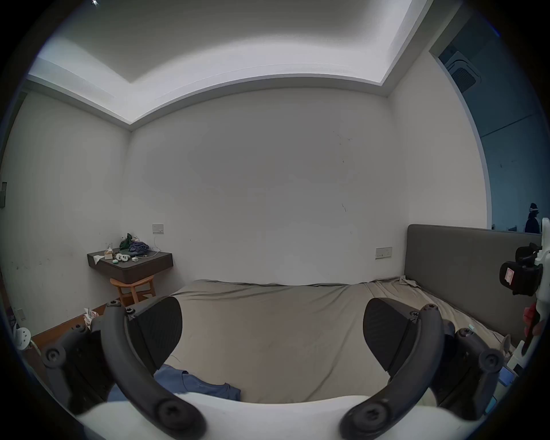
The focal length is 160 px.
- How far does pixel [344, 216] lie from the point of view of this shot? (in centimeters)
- It's roughly 126.8 cm from the lens.
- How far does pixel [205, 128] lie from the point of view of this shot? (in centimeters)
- It's roughly 137.7 cm from the lens.
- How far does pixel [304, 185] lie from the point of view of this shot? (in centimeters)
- It's roughly 129.7 cm from the lens.
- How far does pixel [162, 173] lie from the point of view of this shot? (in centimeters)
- It's roughly 143.9 cm from the lens.
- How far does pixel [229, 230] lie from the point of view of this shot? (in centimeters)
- It's roughly 137.3 cm from the lens.
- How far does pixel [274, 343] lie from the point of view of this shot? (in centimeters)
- It's roughly 63.5 cm from the lens.
